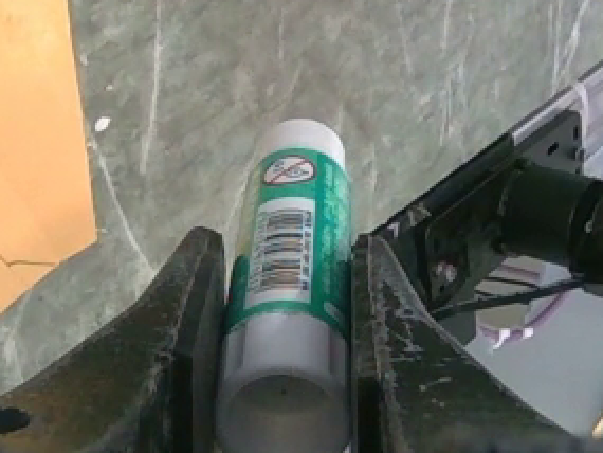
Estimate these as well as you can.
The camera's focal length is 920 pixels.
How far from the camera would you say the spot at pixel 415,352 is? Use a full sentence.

The photo places the spot at pixel 415,352 at a depth of 3.8 inches.

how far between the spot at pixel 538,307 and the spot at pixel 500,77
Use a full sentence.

The actual distance between the spot at pixel 538,307 and the spot at pixel 500,77 is close to 7.8 inches.

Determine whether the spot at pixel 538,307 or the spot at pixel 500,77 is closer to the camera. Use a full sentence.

For the spot at pixel 538,307 versus the spot at pixel 500,77, closer to the camera is the spot at pixel 500,77.

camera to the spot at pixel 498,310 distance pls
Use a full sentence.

The estimated depth of the spot at pixel 498,310 from the camera is 25.6 inches.

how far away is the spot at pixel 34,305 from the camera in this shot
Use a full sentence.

The camera is separated from the spot at pixel 34,305 by 15.2 inches.

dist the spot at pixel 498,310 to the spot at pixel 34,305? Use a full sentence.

The 3D distance between the spot at pixel 498,310 and the spot at pixel 34,305 comes to 14.3 inches.

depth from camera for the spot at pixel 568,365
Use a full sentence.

The estimated depth of the spot at pixel 568,365 from the camera is 30.6 inches.

